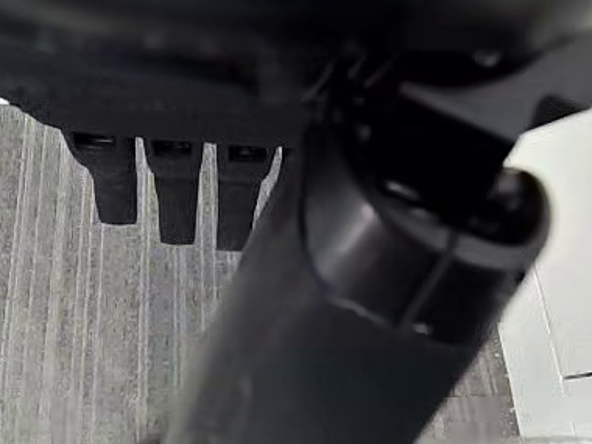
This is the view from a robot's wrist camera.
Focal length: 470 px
> What distance is there between the surface at 558,186 and the surface at 105,352?
577 mm
> The surface at 122,416 to the surface at 382,373, how far?
580 mm
> Quick one: depth of the surface at 382,373?
55 mm
> Find the difference in distance from the camera, the surface at 480,422 versus the surface at 122,416.
88 mm
> The surface at 251,134 — depth?
75 mm
